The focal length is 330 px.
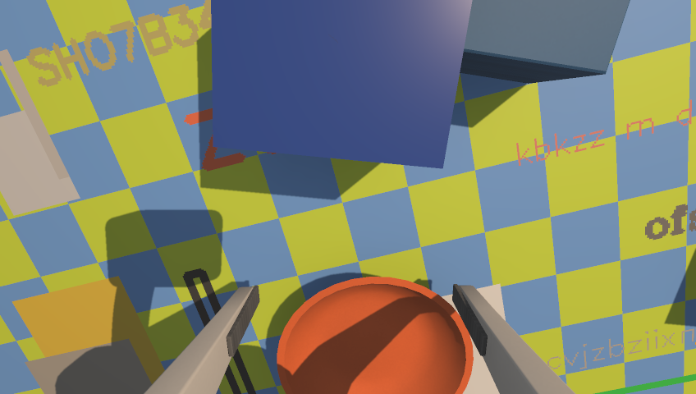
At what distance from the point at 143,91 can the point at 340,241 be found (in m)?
0.095

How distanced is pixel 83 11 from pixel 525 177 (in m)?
0.175

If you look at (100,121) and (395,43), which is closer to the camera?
(395,43)

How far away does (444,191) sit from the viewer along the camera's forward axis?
0.134 m

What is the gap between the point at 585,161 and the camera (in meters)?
0.130

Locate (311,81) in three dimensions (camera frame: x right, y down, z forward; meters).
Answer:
(-0.008, -0.025, 0.072)

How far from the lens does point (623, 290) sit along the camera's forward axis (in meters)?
0.145

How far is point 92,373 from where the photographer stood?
0.518ft

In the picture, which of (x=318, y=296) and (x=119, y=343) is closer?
(x=318, y=296)

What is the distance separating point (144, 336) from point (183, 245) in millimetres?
52

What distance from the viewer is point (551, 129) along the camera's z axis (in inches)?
4.99

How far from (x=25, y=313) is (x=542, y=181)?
232mm

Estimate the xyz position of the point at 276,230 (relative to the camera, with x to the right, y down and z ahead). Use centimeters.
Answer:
(-3.0, 1.4, 13.8)

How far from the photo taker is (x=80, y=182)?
0.133 m

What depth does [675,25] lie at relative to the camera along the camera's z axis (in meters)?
0.117

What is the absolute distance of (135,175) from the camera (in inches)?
5.20

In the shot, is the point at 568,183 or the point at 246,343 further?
the point at 246,343

